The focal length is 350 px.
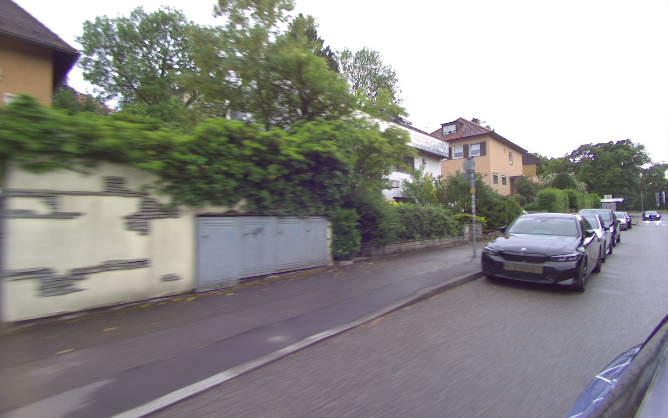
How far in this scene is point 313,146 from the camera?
7.28 metres

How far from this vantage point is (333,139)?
795cm

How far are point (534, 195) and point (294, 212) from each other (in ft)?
115

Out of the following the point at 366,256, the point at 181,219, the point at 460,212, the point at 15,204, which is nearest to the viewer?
the point at 15,204

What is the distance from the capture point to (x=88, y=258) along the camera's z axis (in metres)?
4.89

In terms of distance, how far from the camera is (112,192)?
5126mm

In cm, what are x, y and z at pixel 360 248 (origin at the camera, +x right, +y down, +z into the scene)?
(88, 120, 993)

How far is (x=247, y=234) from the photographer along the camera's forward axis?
681cm

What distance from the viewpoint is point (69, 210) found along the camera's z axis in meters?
4.76

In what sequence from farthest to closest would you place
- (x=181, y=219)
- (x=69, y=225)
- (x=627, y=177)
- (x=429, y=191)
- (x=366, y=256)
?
(x=627, y=177), (x=429, y=191), (x=366, y=256), (x=181, y=219), (x=69, y=225)

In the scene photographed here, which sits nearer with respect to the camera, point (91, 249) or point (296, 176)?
point (91, 249)

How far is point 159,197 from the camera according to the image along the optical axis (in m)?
5.64

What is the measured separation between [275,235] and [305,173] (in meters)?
1.43

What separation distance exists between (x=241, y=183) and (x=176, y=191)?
1316 millimetres

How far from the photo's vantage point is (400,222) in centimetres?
1048

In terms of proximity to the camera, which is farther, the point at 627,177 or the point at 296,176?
the point at 627,177

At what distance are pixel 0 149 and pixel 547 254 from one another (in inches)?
334

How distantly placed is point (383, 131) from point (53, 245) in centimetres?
848

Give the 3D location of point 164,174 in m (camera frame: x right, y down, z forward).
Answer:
(-2.72, -0.49, 5.70)

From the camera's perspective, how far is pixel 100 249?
500 centimetres

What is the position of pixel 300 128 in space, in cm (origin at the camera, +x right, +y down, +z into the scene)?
(-72, -177, 835)

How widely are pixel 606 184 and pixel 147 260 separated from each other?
325ft

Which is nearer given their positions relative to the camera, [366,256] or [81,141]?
[81,141]
